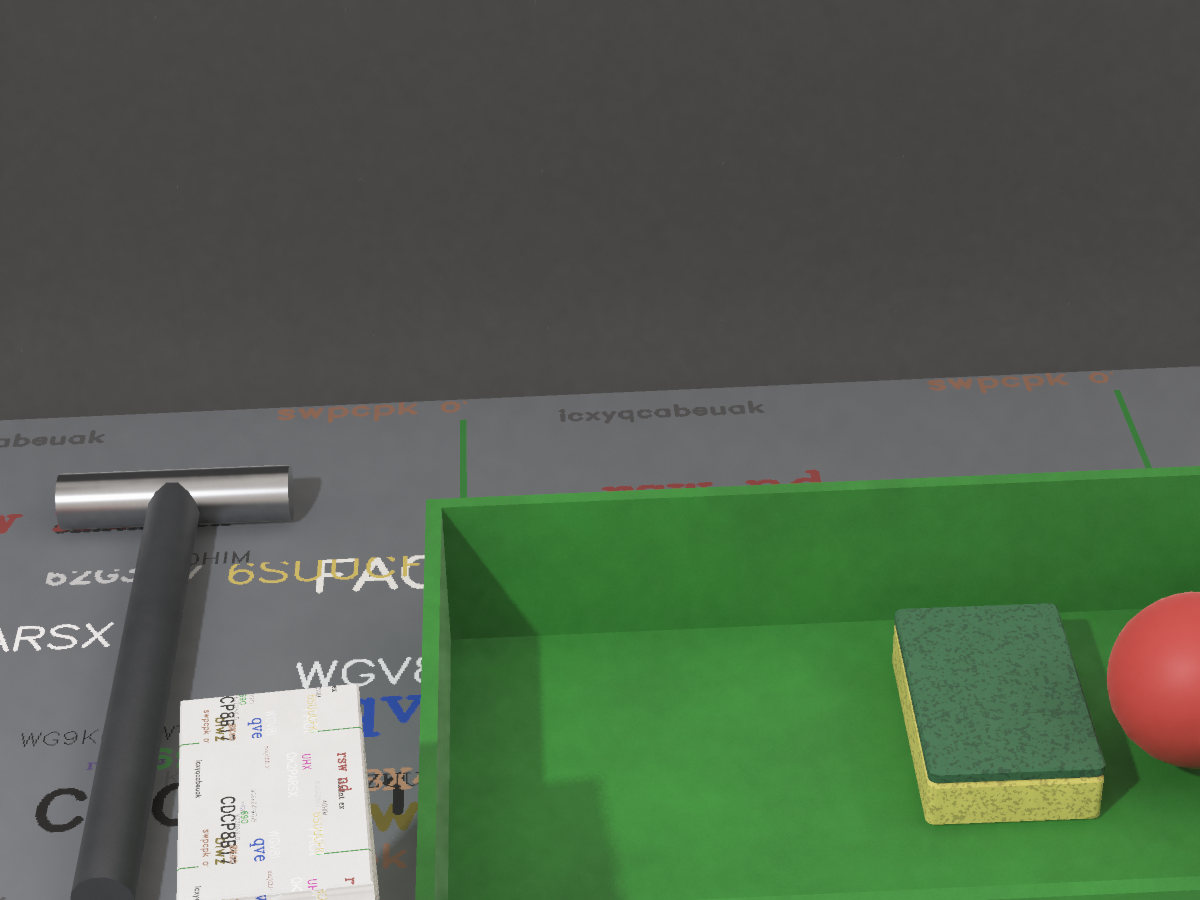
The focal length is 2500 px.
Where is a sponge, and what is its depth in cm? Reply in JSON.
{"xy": [996, 715], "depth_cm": 101.9}
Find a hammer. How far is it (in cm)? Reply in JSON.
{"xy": [150, 635], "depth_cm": 108.7}
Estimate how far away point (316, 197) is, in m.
1.31
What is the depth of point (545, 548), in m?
1.09
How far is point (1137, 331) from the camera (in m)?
1.38
